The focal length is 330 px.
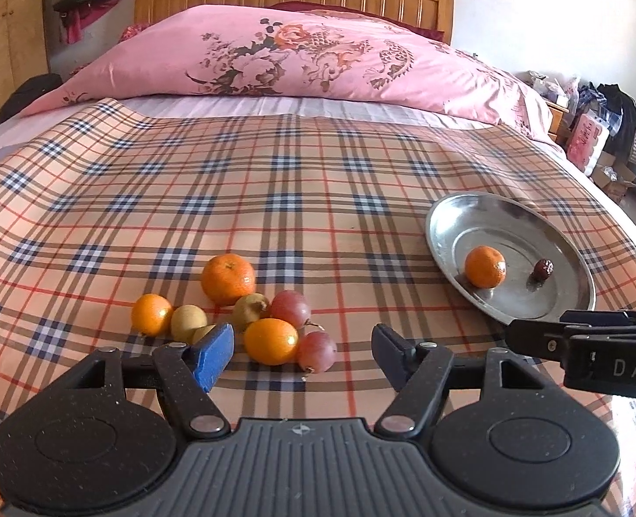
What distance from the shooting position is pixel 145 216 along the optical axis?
326 mm

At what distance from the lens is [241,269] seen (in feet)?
0.80

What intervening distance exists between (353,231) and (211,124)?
1.249ft

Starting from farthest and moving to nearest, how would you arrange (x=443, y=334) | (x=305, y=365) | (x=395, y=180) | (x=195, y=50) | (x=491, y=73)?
(x=491, y=73), (x=195, y=50), (x=395, y=180), (x=443, y=334), (x=305, y=365)

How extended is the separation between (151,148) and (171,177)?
12.9 cm

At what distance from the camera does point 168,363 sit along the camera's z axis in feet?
0.27

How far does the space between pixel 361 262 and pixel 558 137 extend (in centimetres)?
243.8

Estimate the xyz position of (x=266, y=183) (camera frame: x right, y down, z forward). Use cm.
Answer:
(-6.4, -9.3, 39.3)

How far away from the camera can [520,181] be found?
1.424ft

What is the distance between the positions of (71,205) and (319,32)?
0.73m

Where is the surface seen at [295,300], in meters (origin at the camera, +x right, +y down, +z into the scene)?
(-0.016, 0.030, 0.230)

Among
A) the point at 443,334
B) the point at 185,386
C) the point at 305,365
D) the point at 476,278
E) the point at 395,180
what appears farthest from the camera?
the point at 395,180

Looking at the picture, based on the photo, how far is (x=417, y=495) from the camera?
0.04m

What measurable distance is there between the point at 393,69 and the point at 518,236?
614 mm

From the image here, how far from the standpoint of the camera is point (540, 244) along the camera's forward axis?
0.33 m

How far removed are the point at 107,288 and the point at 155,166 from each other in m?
0.24

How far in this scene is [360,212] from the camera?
0.35 meters

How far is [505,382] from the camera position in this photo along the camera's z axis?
7.9 cm

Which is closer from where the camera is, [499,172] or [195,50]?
[499,172]

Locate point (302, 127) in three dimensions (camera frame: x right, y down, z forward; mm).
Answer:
(-25, -222, 519)

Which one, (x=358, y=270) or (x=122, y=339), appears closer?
(x=122, y=339)

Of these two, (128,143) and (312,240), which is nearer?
(312,240)

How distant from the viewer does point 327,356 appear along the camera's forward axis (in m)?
0.20
